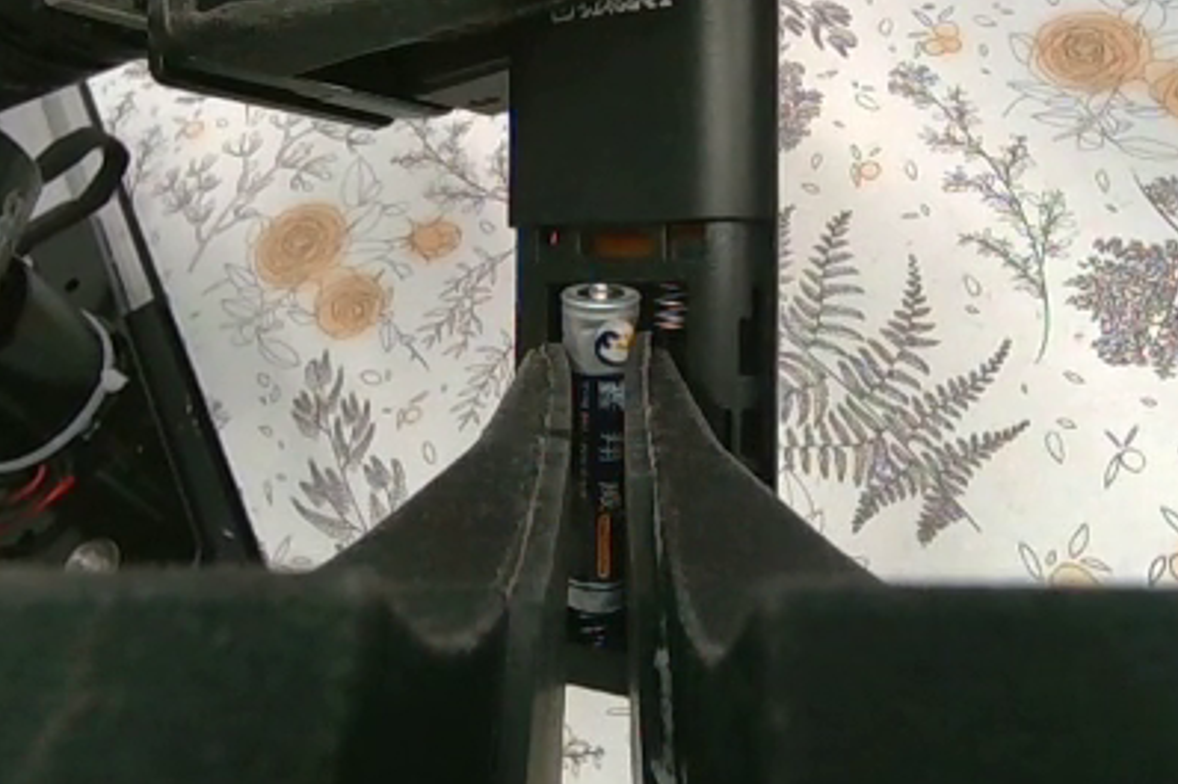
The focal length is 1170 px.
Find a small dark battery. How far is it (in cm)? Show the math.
Pixel: (596, 312)
Endpoints: (600, 285), (600, 646)
Apparent span = 646 − 285 = 361 px
True span ≈ 4.4 cm
Depth = focal length × true span ÷ apparent span = 1170 × 4.4 ÷ 361 = 14.3 cm
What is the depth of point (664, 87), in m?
0.14
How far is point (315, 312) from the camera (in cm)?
42.8
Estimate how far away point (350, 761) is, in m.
0.04
